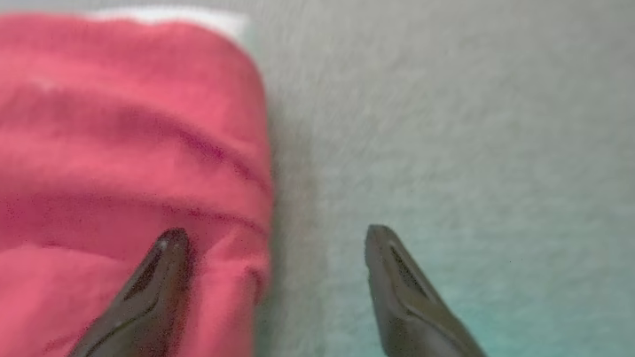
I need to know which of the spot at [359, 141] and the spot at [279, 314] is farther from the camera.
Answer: the spot at [359, 141]
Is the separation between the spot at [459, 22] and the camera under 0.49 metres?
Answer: yes
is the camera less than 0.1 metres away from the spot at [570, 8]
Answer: no
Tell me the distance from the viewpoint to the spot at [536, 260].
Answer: 0.125 metres
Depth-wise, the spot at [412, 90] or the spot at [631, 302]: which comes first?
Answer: the spot at [631, 302]
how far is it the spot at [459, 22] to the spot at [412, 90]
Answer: 0.049 metres
